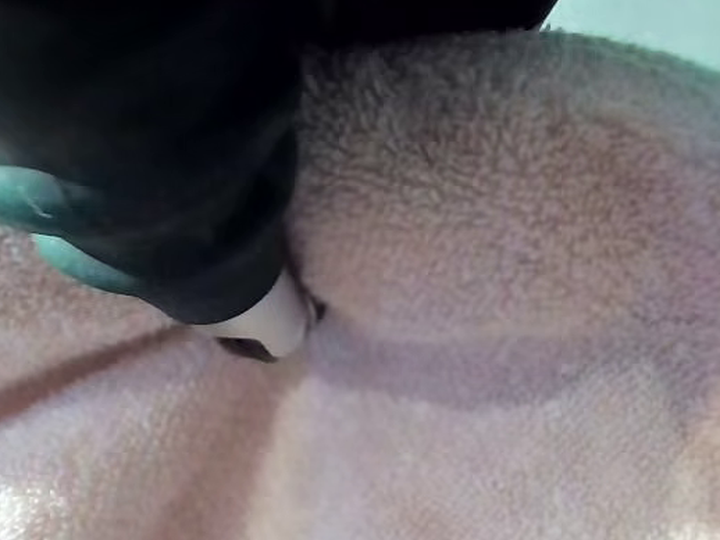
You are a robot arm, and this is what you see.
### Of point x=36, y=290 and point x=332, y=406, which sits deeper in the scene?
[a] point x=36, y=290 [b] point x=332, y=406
b

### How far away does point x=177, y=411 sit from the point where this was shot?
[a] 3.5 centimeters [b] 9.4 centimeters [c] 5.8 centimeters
b

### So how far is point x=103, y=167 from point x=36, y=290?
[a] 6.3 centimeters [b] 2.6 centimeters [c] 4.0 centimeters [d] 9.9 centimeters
c

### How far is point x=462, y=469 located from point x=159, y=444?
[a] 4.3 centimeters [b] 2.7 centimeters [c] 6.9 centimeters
c

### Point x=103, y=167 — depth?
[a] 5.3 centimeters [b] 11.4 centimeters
a

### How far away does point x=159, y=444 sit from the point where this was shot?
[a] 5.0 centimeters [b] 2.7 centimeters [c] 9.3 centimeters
c

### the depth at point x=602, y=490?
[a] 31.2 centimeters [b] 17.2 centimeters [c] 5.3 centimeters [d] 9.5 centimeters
d

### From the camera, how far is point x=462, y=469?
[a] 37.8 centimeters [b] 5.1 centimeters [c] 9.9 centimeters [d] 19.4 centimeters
c

